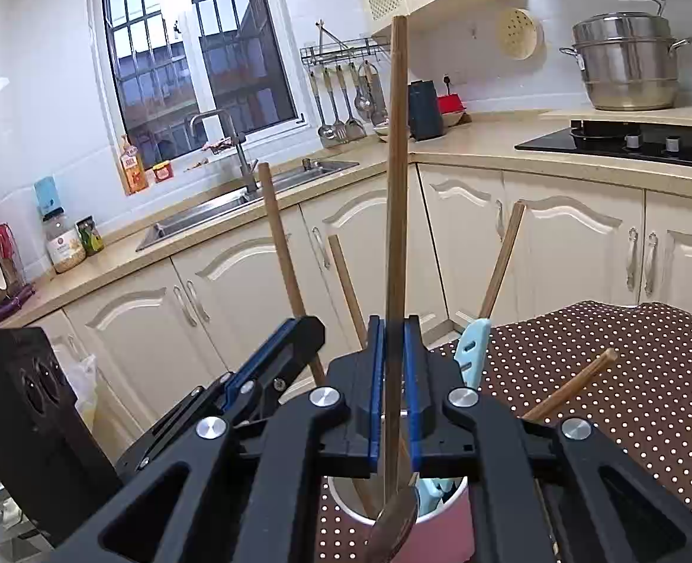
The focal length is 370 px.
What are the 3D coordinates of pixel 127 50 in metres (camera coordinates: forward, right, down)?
(1.198, -1.053, -0.989)

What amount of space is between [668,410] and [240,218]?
104.1 centimetres

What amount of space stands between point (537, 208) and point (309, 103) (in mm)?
1171

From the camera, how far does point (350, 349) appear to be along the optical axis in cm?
130.8

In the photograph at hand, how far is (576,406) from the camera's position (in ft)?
0.870

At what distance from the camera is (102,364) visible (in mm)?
978

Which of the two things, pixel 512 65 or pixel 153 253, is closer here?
pixel 153 253

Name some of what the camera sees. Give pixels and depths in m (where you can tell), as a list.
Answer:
- sink [237, 210]: 1.060 m
- black hob [669, 151]: 0.465 m
- steel steamer pot [625, 59]: 0.521 m
- window [190, 29]

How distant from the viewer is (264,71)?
1469mm

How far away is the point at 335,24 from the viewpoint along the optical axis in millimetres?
1403

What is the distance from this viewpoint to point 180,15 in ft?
3.977

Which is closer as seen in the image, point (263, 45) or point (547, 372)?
point (547, 372)

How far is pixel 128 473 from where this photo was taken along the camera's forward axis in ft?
0.429

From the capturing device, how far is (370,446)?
0.237ft

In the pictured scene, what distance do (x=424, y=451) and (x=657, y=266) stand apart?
730mm

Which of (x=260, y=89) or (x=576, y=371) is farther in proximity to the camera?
(x=260, y=89)

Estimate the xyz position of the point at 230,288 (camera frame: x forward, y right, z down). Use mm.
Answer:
(1065, -348, 26)

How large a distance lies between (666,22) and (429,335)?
1.357 meters
